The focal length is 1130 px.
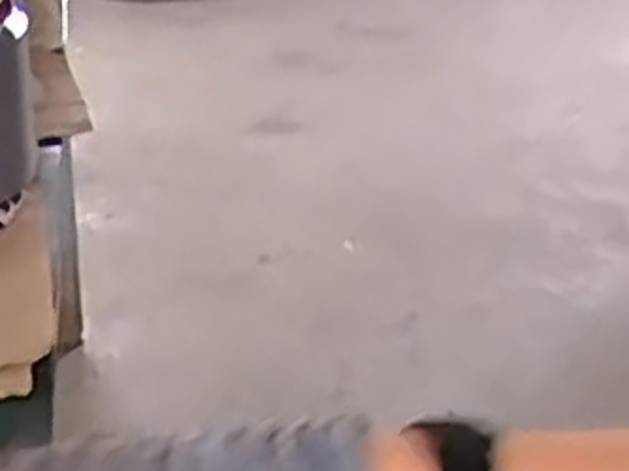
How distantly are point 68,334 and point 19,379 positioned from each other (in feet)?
3.818

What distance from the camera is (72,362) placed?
1.776 meters

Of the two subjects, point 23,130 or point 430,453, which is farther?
point 23,130

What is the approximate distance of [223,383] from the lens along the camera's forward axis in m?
1.747

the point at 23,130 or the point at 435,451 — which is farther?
the point at 23,130

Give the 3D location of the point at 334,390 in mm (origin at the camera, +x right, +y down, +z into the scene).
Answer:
(29, 230, 1672)

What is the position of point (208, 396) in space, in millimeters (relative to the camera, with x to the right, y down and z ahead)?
(-166, 252, 1752)

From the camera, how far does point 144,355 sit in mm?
1769

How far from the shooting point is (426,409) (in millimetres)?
1718

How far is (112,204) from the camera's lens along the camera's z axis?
6.822ft

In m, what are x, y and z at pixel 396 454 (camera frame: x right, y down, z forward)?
(0.027, 0.071, 0.368)

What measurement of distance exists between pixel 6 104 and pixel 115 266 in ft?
4.546

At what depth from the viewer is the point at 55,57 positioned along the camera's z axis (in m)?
1.013

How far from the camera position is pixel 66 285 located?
1.707m

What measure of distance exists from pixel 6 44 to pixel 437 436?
42.4cm

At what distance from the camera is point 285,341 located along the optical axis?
1740 millimetres

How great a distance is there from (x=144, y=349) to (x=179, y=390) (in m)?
0.087

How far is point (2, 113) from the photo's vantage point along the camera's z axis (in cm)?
69.8

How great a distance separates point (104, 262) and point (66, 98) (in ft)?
3.619

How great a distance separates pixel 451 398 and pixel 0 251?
115.0 centimetres
